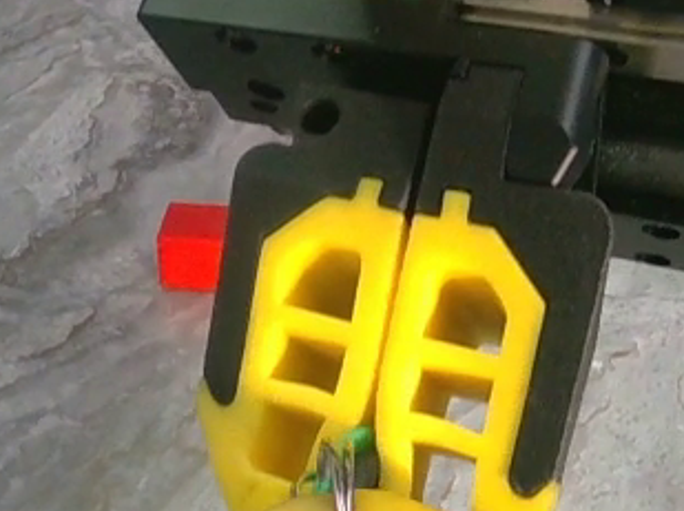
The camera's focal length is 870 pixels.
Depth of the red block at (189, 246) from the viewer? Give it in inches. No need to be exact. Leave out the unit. 15
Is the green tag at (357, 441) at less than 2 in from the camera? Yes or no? No
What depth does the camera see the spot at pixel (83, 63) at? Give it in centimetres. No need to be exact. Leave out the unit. 58
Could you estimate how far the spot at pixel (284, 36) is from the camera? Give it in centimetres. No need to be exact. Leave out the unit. 12
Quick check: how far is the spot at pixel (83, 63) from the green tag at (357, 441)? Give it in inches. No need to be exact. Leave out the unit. 20
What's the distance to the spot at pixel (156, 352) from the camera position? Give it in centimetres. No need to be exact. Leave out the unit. 36
